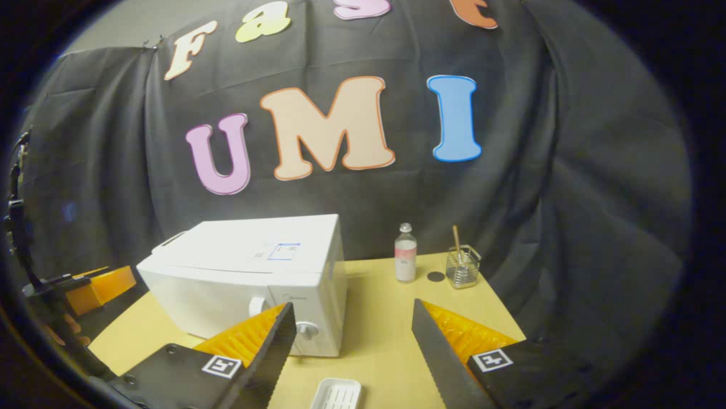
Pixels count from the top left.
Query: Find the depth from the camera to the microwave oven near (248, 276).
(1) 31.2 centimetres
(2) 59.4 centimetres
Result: (1)
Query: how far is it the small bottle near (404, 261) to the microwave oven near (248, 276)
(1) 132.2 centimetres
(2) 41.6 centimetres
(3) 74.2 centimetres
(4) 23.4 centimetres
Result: (2)
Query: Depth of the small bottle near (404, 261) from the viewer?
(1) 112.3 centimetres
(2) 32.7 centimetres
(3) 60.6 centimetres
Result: (3)
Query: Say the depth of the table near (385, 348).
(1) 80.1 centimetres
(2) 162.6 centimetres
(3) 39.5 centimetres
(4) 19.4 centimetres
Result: (3)
